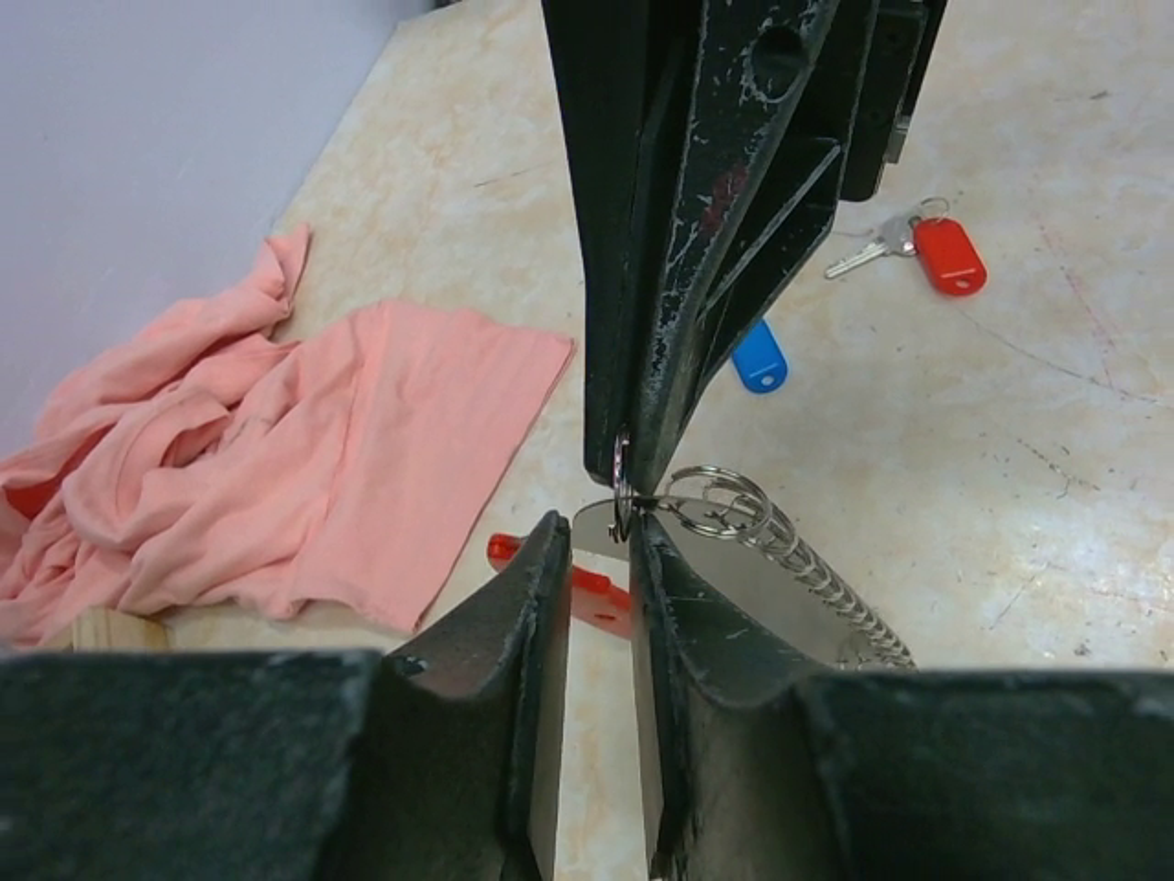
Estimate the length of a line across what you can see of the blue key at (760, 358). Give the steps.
Actual size ≈ 2.2 cm
Edge pixels: (738, 370), (781, 348)
Size in the image = √((781 − 738)² + (370 − 348)²) = 48 px
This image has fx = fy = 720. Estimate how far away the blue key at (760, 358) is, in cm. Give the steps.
Depth = focal length × actual size ÷ size in the image = 720 × 2.2 ÷ 48 = 33.0 cm
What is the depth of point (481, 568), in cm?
35.8
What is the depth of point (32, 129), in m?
0.493
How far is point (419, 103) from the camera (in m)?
0.637
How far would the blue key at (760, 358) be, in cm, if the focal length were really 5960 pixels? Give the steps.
Depth = focal length × actual size ÷ size in the image = 5960 × 2.2 ÷ 48 = 273.2 cm
